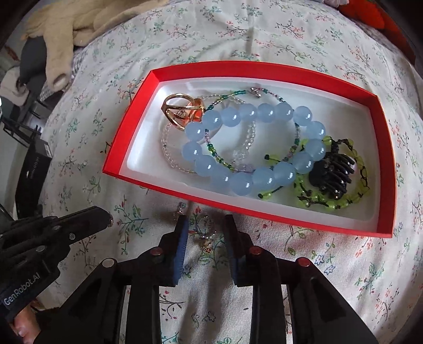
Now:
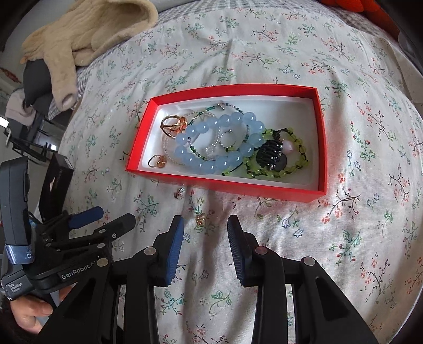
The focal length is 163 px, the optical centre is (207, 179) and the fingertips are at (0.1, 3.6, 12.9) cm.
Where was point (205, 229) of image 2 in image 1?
[214, 261]
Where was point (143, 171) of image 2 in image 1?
[127, 173]
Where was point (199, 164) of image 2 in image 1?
[225, 176]
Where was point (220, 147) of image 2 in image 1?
[254, 152]
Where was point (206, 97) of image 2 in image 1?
[232, 76]
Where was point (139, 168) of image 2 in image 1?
[123, 167]
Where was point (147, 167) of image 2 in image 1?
[134, 169]
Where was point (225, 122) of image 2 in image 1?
[266, 115]
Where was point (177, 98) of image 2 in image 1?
[189, 72]
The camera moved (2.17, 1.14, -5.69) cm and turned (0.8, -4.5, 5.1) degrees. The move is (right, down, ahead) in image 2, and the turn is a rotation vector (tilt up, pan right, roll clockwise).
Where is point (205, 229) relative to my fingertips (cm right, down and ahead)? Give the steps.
Same point in image 1: (214, 261)
Lens distortion: too large to triangulate
Depth: about 16.9 cm
Right of the camera: about -0.1 cm
Down from the camera: about 5.3 cm
Offset = (right, down, depth) - fingertips = (-0.1, 5.3, 16.9) - (0.1, 3.6, 12.9) = (-0.2, 1.7, 4.0) cm
Would the fingertips close on that exact spot? no
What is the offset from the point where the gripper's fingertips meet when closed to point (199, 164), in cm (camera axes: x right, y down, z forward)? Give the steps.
Same point in image 1: (225, 176)
Lens distortion: small
Corrected for the turn = (225, 176) rotated by (-0.8, 4.5, -5.1) degrees = (238, 176)
Disparity in x = 238 - 199 = 39 px
Pixels from centre = 238 - 207 = 31 px
Depth = (focal length * move right - pixels from centre * move ahead) / disparity = (163 * 2.17 - 31 * (-5.69)) / 39 = (353.71 - (-176.39)) / 39 = 530.1 / 39 = 13.6 cm
Right of the camera = (x - centre x) * depth / focal length = (199 - 207) * 13.6 / 163 = -0.7 cm
Down from the camera = (y - centre y) * depth / focal length = (164 - 179) * 13.6 / 163 = -1.3 cm
Offset = (right, down, depth) - fingertips = (-0.7, -1.3, 13.6) - (0.1, 3.6, 12.9) = (-0.8, -4.9, 0.7) cm
Would the fingertips close on that exact spot? no
